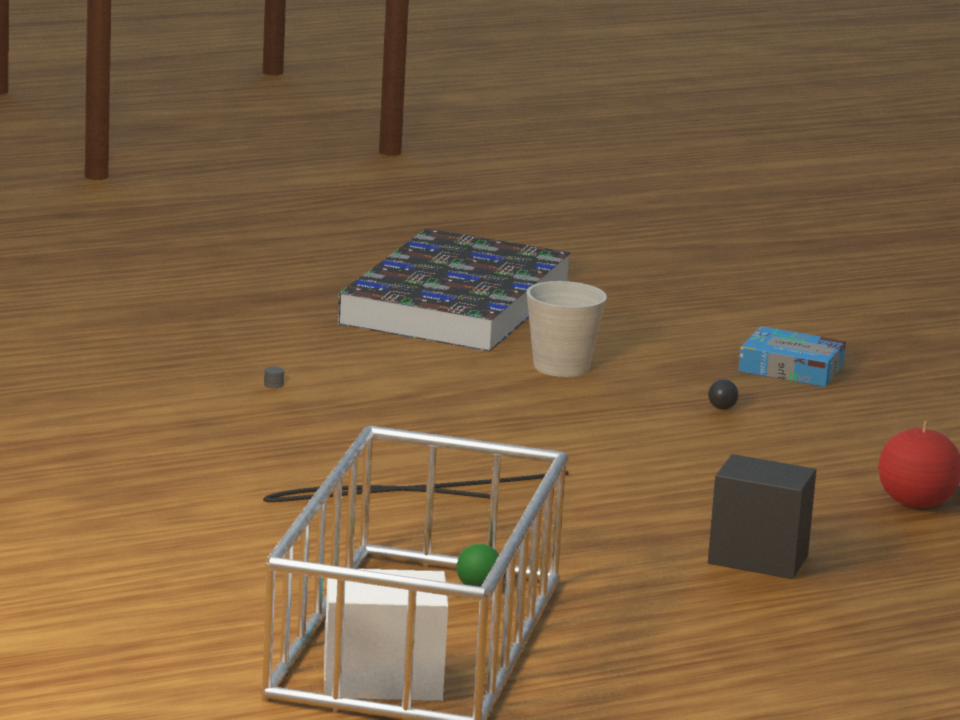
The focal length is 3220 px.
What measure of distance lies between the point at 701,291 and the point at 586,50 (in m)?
1.024

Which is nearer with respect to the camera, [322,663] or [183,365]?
[322,663]

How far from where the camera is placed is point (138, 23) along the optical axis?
448.6cm

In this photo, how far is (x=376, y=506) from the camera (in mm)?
2908

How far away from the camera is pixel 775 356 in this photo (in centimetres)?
327.4

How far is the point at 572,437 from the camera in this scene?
309.5 centimetres

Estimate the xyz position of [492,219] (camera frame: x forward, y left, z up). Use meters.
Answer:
(3.730, -0.014, 0.163)

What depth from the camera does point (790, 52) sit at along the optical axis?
453.6 cm

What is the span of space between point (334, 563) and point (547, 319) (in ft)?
1.976

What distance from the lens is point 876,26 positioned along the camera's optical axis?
185.32 inches

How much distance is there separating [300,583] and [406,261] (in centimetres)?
91.0

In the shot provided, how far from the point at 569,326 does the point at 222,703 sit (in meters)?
0.820

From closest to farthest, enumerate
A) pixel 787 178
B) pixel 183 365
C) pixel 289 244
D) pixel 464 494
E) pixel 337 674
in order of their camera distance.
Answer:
pixel 337 674
pixel 464 494
pixel 183 365
pixel 289 244
pixel 787 178

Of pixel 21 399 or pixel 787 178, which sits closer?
pixel 21 399

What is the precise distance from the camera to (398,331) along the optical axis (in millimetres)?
3342

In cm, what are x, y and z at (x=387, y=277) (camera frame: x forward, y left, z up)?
(340.4, 9.8, 8.7)

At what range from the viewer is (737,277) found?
3580 mm
